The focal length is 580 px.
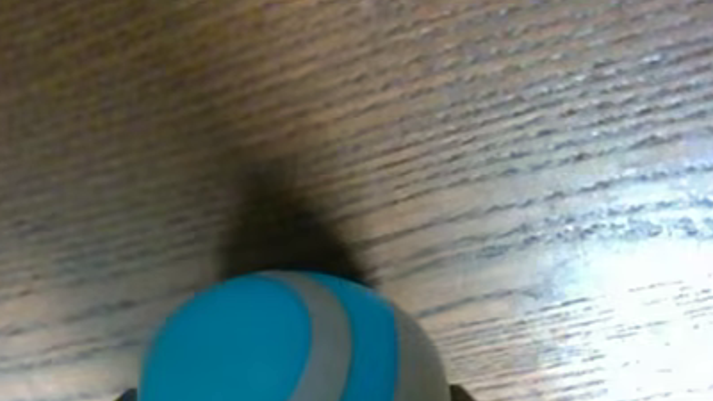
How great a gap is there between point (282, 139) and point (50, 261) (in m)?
0.056

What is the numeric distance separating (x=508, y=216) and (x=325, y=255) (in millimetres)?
35

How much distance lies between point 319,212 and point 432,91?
30mm

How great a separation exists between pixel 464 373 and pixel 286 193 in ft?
0.180

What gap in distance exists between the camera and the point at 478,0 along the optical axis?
0.099m

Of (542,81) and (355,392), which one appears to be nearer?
(355,392)

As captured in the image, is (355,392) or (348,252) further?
(348,252)

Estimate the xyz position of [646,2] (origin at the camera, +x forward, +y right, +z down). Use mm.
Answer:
(100, 46, -32)

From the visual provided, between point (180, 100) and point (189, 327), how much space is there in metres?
0.042

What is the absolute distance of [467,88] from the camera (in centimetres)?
10.4

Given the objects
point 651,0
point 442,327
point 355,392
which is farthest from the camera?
point 442,327

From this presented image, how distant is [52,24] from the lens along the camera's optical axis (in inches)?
3.80

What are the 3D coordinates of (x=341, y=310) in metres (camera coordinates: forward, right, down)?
(0.083, -0.002, 0.016)

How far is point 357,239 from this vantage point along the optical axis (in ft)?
0.374

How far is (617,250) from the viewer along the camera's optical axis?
0.382ft

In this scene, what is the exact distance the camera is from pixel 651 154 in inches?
4.32

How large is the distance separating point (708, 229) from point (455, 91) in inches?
2.13

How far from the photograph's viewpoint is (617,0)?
0.100m

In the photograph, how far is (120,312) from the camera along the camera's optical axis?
4.66 inches

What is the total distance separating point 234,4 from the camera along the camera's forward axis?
3.82 inches

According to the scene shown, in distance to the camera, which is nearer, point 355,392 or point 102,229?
point 355,392

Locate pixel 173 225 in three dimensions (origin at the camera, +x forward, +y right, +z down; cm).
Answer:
(11.1, -3.6, 0.5)

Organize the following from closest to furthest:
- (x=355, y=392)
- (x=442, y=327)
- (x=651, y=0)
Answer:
(x=355, y=392)
(x=651, y=0)
(x=442, y=327)
